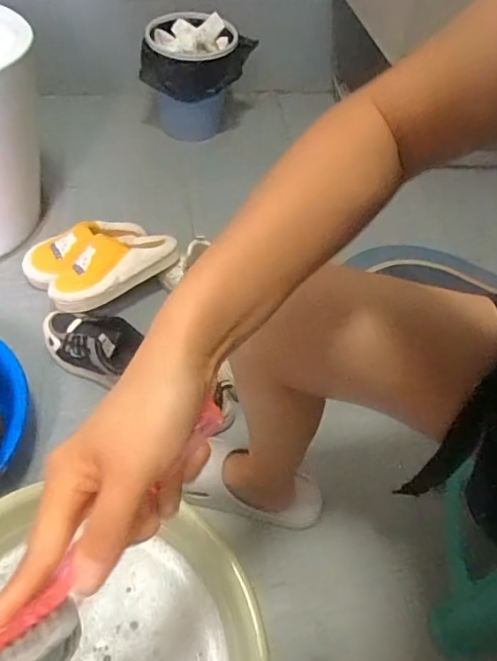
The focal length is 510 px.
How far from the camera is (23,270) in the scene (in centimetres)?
97.1

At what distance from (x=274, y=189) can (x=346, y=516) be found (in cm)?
62.3

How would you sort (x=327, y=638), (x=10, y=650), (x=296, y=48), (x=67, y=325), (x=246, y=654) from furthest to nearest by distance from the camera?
(x=296, y=48), (x=67, y=325), (x=327, y=638), (x=246, y=654), (x=10, y=650)

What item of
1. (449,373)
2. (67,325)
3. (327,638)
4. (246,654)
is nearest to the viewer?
(449,373)

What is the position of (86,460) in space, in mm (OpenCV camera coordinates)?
(-78, 61, 243)

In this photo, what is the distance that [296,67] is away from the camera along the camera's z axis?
1.377m

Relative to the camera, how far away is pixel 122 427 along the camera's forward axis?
0.240m

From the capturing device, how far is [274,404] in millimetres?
511

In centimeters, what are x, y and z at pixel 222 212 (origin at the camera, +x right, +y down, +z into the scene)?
(-8.3, -37.0, 155.8)

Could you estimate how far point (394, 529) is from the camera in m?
0.786

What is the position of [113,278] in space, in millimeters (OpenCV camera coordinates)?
(-243, -96, 900)

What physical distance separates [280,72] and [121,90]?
0.439 m

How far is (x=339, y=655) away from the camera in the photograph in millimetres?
694

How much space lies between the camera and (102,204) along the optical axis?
4.287ft

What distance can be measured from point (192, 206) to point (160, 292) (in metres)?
0.609

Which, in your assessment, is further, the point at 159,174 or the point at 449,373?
the point at 159,174

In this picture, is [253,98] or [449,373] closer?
[449,373]

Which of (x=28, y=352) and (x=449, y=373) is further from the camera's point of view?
(x=28, y=352)

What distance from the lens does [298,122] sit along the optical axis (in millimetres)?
1568

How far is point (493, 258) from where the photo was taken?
1.132 meters

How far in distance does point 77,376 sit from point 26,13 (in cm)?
89.3

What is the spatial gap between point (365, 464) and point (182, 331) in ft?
2.088

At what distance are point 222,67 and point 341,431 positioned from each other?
2.821 feet
